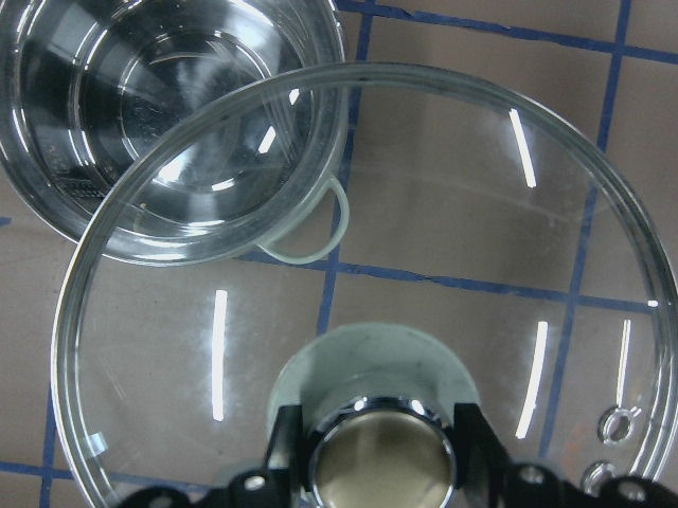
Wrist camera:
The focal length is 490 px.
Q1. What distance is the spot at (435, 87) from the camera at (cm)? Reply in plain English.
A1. 18.4 centimetres, roughly.

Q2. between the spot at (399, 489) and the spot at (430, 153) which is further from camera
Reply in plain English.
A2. Looks like the spot at (430, 153).

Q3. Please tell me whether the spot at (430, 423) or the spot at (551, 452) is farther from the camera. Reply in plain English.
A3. The spot at (551, 452) is farther.

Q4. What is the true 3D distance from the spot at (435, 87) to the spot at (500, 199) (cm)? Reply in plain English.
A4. Around 30.3 centimetres.

